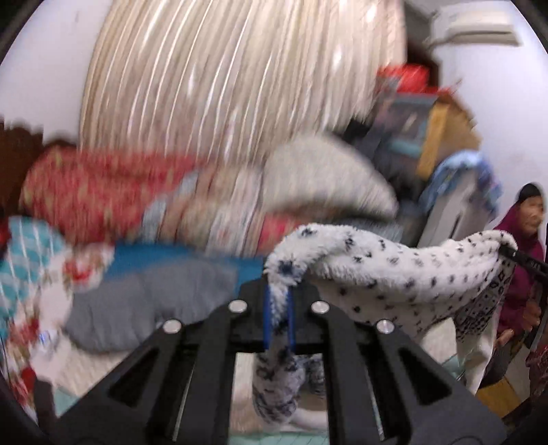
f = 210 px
For the spot at (129,281) versus the spot at (241,180), the deeper object is the spot at (241,180).
Measured point to point, the spot at (129,281) and the spot at (250,51) are 133.5 cm apart.
The image puts the spot at (197,313) at a depth of 43.1 cm.
In camera coordinates, the spot at (336,213) has a depth of 88.5 cm.
A string stretched from the spot at (245,195) to the spot at (206,291) would measure 60.0 cm.
The distance from the spot at (336,213) to the spot at (241,180) is 52.6 cm.
Between the spot at (245,195) and the spot at (206,291), the nearer to the camera turns out to be the spot at (206,291).
The depth of the spot at (250,51) is 98.9 cm.
